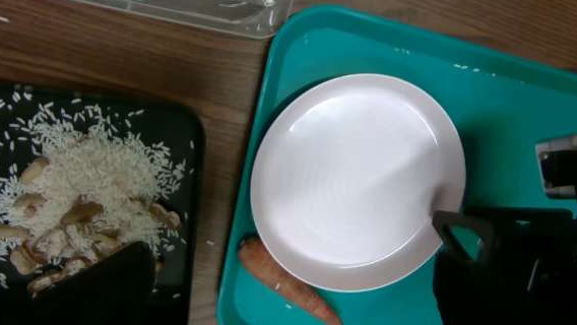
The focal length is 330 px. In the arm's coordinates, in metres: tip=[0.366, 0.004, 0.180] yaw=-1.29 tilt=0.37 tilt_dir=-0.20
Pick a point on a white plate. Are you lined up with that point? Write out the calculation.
White plate: at (357, 173)
Spot straight below the gripper: (257, 156)
Gap right in the image ≈ 0.087 m
Gap up in the image ≈ -0.018 m
Image right, in the arm's axes = (cos(yaw), sin(yaw)) = (cos(-1.29), sin(-1.29)) = (0.277, -0.961)
Image up, in the arm's axes = (-sin(yaw), cos(yaw)) = (0.961, 0.277)
Move = gap right × image right + gap up × image up = 0.087 × (0.277, -0.961) + (-0.018) × (0.961, 0.277) = (0.007, -0.089) m
Goal = tip + move = (0.366, 0.004) + (0.007, -0.089) = (0.373, -0.085) m
Distance to move = √(0.007² + (-0.089)²) = 0.089 m
Lined up (within 0.02 m)? 0.089 ≥ 0.02, so no
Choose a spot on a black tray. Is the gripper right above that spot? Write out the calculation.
Black tray: at (167, 123)
Spot straight below the gripper: (257, 156)
Gap right in the image ≈ -0.069 m
Gap up in the image ≈ 0.026 m
Image right, in the arm's axes = (cos(yaw), sin(yaw)) = (cos(-1.29), sin(-1.29)) = (0.277, -0.961)
Image up, in the arm's axes = (-sin(yaw), cos(yaw)) = (0.961, 0.277)
Move = gap right × image right + gap up × image up = -0.069 × (0.277, -0.961) + 0.026 × (0.961, 0.277) = (0.006, 0.074) m
Goal = tip + move = (0.366, 0.004) + (0.006, 0.074) = (0.372, 0.078) m
Distance to move = √(0.006² + 0.074²) = 0.074 m
Lined up (within 0.02 m)? 0.074 ≥ 0.02, so no
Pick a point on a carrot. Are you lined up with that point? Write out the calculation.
Carrot: at (259, 263)
Spot straight below the gripper: (257, 156)
Gap right in the image ≈ 0.000 m
Gap up in the image ≈ -0.085 m
Image right, in the arm's axes = (cos(yaw), sin(yaw)) = (cos(-1.29), sin(-1.29)) = (0.277, -0.961)
Image up, in the arm's axes = (-sin(yaw), cos(yaw)) = (0.961, 0.277)
Move = gap right × image right + gap up × image up = 0.000 × (0.277, -0.961) + (-0.085) × (0.961, 0.277) = (-0.082, -0.024) m
Goal = tip + move = (0.366, 0.004) + (-0.082, -0.024) = (0.284, -0.020) m
Distance to move = √((-0.082)² + (-0.024)²) = 0.085 m
Lined up (within 0.02 m)? 0.085 ≥ 0.02, so no
